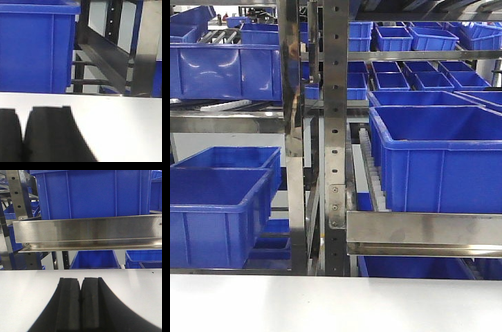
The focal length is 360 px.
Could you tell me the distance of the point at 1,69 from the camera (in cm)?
63.4

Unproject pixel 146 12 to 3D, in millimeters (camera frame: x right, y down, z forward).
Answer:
(109, -117, 631)

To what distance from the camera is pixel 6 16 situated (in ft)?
1.977

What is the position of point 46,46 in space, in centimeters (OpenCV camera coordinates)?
(-5.9, -5.9, 63.0)

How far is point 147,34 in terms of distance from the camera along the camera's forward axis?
25.58 inches

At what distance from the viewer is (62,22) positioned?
622mm

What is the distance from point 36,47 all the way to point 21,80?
6.5 centimetres

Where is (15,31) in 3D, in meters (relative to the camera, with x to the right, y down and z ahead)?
(-0.112, -0.085, 0.614)

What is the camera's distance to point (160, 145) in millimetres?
496

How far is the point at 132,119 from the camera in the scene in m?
0.544

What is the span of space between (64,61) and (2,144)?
55.3cm

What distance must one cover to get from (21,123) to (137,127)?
159 mm

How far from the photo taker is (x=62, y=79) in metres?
0.655

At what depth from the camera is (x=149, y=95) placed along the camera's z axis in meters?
0.701

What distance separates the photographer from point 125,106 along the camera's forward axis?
0.573m
